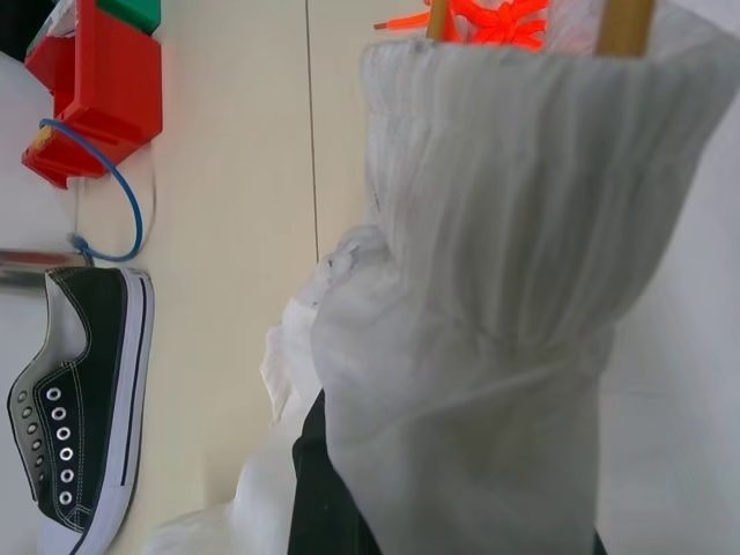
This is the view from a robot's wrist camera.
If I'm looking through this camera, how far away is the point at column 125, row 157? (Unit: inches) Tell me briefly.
Around 18.2in.
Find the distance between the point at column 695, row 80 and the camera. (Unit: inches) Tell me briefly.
About 3.8in from the camera.
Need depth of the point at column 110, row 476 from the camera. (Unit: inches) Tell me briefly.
14.5in from the camera.
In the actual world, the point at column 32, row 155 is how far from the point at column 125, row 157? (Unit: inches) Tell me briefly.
Around 3.2in.
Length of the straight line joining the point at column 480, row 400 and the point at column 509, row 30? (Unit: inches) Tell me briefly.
Somewhere around 7.7in.
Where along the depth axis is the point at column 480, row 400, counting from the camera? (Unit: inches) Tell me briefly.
Close to 2.8in.
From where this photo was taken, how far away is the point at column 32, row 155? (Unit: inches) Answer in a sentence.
It's 17.1in away.
